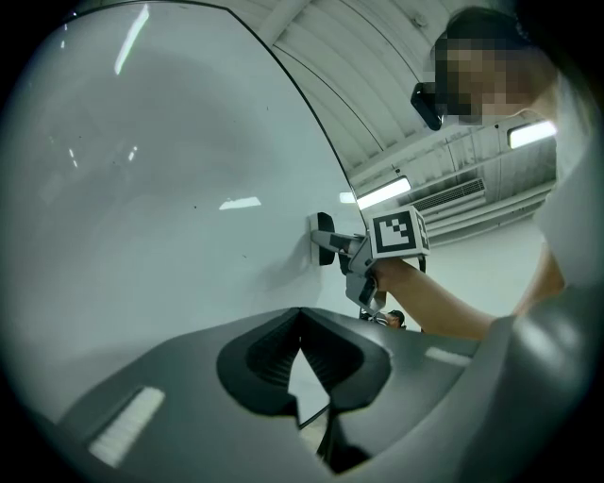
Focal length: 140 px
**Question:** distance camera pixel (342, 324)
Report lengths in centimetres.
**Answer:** That's 7.3 centimetres.

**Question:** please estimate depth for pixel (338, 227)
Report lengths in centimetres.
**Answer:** Somewhere near 42.9 centimetres.

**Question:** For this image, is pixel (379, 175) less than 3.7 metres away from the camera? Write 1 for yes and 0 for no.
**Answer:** 1

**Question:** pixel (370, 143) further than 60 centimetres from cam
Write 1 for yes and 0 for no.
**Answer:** 1

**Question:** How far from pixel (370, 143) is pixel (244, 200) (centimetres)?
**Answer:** Estimated: 170.7 centimetres.

